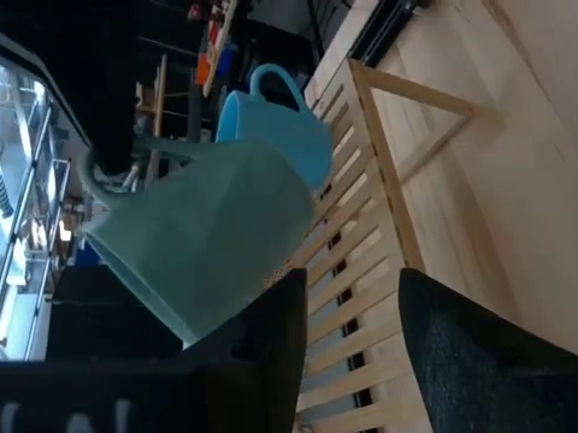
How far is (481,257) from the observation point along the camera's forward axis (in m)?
0.401

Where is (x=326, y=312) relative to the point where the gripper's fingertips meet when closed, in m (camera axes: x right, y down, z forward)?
(0.016, 0.070, 0.257)

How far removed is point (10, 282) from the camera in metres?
5.058

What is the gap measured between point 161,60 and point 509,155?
4433 millimetres

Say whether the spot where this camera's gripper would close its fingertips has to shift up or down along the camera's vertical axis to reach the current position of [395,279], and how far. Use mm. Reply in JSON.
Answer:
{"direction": "down", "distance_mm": 24}

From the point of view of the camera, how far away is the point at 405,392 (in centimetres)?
24.7

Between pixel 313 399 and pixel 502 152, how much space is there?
315 millimetres

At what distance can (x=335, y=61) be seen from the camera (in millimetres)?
813

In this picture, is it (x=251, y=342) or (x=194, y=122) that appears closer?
(x=251, y=342)

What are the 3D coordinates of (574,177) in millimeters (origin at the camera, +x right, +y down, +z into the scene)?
(252, -35, 319)

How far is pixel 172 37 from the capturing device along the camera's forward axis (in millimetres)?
4175

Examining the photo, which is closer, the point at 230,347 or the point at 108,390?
the point at 108,390

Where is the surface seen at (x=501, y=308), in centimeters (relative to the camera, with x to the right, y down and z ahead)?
(21.3, 9.2, 37.0)

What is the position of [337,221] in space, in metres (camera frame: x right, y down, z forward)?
(0.045, 0.005, 0.354)

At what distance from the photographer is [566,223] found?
32.1cm

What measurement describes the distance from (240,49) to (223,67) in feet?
0.879

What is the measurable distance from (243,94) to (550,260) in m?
0.316

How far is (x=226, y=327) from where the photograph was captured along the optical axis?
0.235ft

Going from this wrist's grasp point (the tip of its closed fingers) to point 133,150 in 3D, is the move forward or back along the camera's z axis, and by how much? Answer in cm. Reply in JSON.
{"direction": "forward", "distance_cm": 9.4}

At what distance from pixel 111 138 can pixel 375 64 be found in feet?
1.797

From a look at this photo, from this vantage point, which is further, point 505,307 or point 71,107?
point 505,307

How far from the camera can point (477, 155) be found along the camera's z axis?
0.424 meters

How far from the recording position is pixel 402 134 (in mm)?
557

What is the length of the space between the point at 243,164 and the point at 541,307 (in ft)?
1.006

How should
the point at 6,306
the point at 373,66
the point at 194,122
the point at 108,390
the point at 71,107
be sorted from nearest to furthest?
the point at 108,390, the point at 71,107, the point at 373,66, the point at 194,122, the point at 6,306

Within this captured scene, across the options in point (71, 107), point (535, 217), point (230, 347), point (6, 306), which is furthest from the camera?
point (6, 306)

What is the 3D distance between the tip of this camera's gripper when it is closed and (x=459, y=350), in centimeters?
4.1
